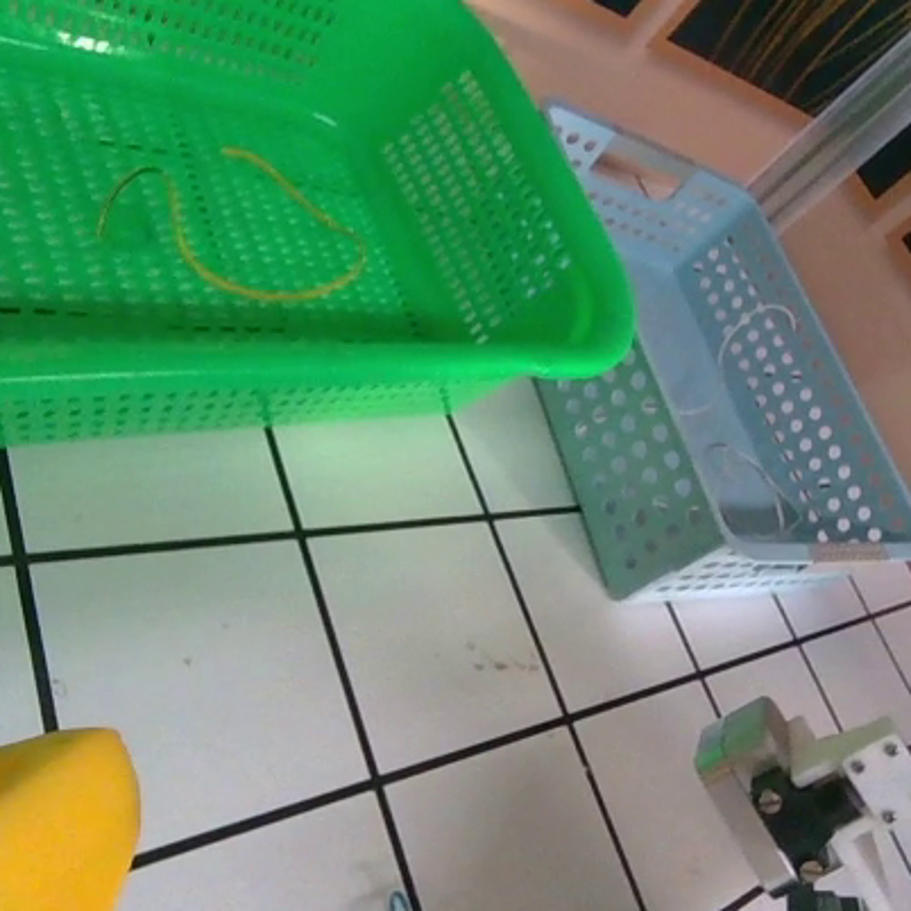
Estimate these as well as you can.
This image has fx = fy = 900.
Query: Is the green basket seen at 46,53 within a radius of 180 millimetres around the gripper fingertips? Yes or no?
Result: No
